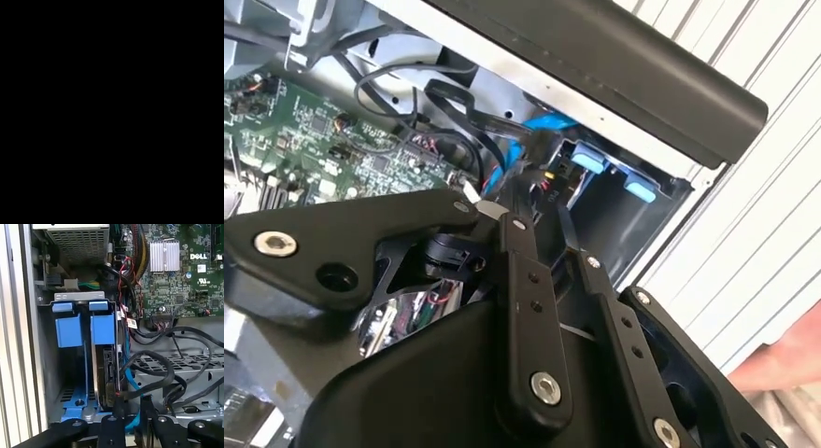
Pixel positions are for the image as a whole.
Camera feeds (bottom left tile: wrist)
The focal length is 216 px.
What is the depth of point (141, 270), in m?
0.265
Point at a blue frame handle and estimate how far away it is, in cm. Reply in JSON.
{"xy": [103, 328], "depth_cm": 19.4}
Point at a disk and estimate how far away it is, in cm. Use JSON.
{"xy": [107, 369], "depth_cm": 20.5}
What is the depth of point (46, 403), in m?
0.194
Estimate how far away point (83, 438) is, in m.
0.102
